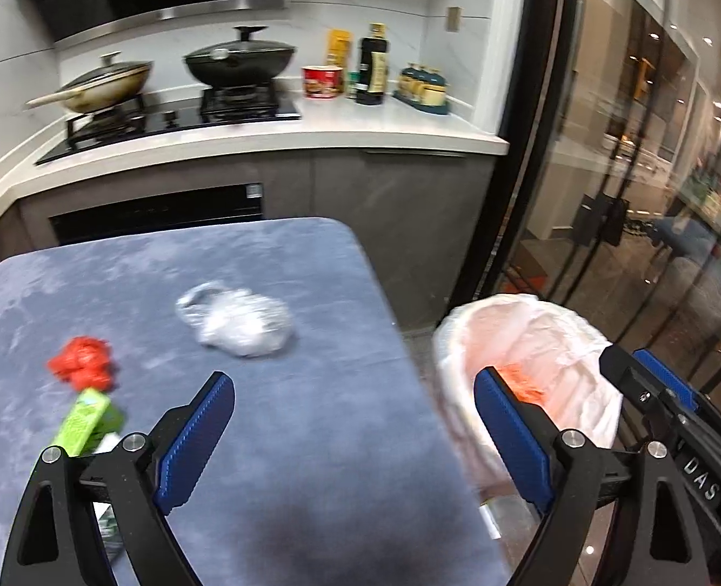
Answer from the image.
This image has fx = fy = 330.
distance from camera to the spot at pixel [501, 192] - 88.0 centimetres
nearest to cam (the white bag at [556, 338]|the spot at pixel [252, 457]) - the spot at pixel [252, 457]
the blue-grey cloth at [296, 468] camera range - 23.9 centimetres
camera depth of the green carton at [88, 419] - 18.8 centimetres
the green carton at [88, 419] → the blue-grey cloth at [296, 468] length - 17.9 centimetres
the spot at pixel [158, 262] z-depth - 39.2 centimetres
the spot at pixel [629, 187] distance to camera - 53.2 centimetres
